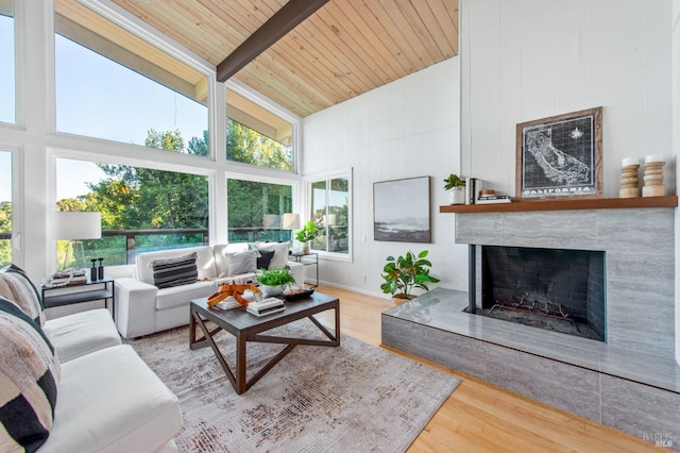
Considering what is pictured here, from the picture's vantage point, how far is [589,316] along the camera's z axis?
7.92ft

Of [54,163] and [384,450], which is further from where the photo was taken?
[54,163]

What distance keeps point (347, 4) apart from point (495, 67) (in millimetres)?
1734

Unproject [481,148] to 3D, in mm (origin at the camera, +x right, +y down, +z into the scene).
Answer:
(1403, -772, 2781)

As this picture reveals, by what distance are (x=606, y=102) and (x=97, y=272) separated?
5111 mm

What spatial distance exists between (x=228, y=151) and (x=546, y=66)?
14.1ft

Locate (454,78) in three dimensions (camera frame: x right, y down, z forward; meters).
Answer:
(1.46, -1.90, 3.60)

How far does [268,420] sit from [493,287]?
243 centimetres

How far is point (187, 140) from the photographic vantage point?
4.25 metres

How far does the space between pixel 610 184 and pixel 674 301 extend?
0.89 m

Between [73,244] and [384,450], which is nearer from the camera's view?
[384,450]

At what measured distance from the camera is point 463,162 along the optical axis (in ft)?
9.54

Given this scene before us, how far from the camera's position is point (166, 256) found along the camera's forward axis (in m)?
3.52

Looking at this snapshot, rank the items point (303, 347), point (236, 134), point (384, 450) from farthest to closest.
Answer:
1. point (236, 134)
2. point (303, 347)
3. point (384, 450)

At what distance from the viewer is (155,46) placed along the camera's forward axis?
396cm

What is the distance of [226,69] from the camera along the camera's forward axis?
4.27 meters

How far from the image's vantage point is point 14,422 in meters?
0.90

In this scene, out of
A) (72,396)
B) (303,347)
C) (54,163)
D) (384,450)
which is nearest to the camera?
(72,396)

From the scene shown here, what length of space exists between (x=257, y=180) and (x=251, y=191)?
9.7 inches

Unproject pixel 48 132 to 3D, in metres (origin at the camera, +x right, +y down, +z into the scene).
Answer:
(-3.23, -1.04, 3.11)

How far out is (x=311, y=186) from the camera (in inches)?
221

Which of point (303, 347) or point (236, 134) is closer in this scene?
point (303, 347)

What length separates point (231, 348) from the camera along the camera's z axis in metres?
2.67
